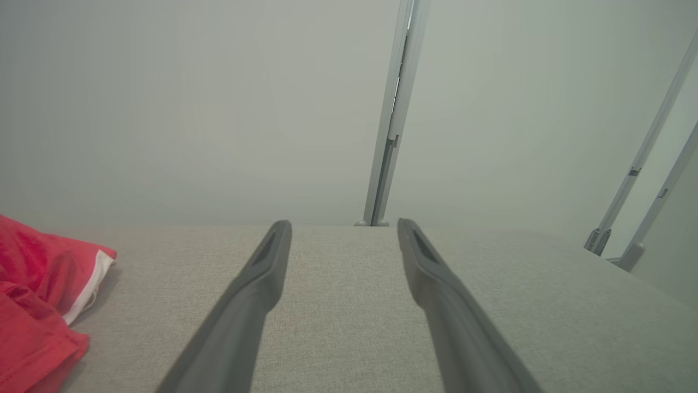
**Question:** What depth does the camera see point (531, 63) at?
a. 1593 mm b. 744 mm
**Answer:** b

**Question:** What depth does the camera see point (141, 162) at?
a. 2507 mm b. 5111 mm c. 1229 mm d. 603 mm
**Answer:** d

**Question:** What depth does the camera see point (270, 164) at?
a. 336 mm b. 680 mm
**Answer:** b

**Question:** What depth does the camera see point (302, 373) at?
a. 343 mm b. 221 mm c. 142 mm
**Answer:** b

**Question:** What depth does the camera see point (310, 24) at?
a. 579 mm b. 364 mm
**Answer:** a

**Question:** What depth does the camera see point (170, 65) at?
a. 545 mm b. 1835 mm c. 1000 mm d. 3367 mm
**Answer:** a

